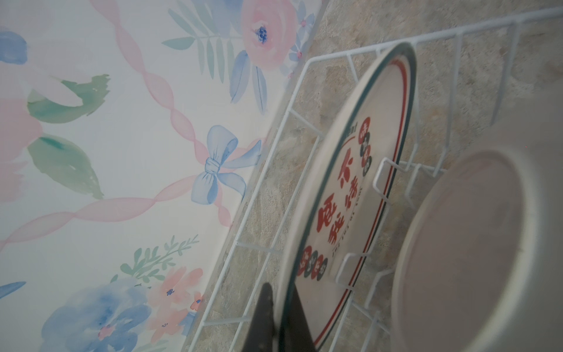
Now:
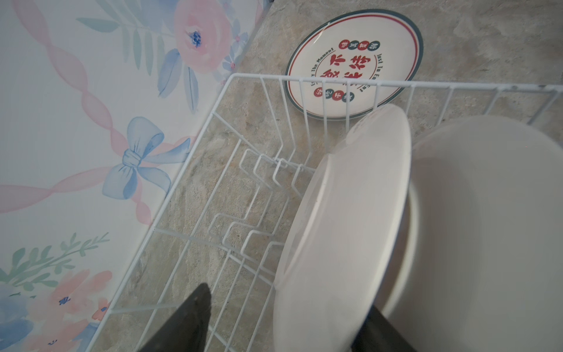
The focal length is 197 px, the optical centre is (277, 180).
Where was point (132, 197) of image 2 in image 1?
[214, 202]
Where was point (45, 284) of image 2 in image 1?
[157, 278]
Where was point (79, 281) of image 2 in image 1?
[179, 277]
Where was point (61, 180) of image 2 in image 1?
[160, 190]
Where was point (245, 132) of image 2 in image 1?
[320, 127]
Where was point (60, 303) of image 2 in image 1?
[167, 293]
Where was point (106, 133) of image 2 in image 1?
[190, 145]
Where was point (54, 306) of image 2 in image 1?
[163, 296]
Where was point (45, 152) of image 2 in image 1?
[148, 167]
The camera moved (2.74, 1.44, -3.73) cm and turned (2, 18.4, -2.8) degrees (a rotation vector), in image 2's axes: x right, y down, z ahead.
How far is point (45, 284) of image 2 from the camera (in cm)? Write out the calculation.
Match in image 1: (157, 278)
Lens distortion: small, but non-square pixels can throw off triangulation
Depth by eye: about 30.0 cm
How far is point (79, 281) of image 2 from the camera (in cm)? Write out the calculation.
Match in image 1: (179, 277)
Lens distortion: small, but non-square pixels can throw off triangulation
Depth by eye: about 33.4 cm
